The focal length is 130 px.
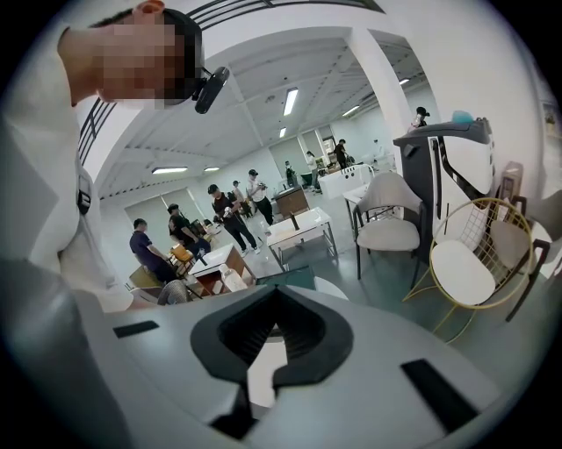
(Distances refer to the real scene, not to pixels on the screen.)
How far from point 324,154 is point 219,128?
13.315 feet

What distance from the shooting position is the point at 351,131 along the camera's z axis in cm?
457.6

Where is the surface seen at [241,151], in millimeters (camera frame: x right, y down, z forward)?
(-1483, -2738, 4834)

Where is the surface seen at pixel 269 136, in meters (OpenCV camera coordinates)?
(-0.372, -3.095, 4.424)

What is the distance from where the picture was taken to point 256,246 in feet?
9.427

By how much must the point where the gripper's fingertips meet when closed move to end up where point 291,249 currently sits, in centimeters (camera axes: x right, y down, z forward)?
(16.1, 33.4, 159.4)

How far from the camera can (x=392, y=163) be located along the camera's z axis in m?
3.956

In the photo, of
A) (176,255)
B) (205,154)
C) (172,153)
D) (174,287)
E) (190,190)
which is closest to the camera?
(174,287)

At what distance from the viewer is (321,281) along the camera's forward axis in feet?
1.631

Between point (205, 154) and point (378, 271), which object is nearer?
point (378, 271)

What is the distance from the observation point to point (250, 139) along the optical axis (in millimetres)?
4207

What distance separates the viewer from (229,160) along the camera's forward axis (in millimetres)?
4809

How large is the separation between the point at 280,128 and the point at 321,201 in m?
3.112

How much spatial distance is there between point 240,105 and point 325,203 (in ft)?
10.048

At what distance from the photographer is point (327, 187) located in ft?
11.741

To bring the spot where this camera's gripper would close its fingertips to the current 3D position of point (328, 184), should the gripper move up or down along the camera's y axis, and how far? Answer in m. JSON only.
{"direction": "up", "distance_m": 1.054}

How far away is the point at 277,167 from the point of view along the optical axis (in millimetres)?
5042

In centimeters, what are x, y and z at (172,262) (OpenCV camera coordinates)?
(-325.1, 130.6, 330.1)

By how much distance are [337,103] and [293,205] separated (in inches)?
150.91

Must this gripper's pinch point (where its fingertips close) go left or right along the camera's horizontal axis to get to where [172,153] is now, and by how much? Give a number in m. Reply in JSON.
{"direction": "left", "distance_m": 2.433}

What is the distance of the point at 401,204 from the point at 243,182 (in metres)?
5.090

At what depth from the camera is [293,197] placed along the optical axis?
3.410 m

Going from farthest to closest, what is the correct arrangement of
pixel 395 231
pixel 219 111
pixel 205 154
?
pixel 205 154 → pixel 219 111 → pixel 395 231

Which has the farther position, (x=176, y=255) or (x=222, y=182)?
(x=222, y=182)

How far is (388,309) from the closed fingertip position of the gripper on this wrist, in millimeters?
1193

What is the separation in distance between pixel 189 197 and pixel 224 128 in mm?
3285

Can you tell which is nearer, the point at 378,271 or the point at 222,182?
the point at 378,271
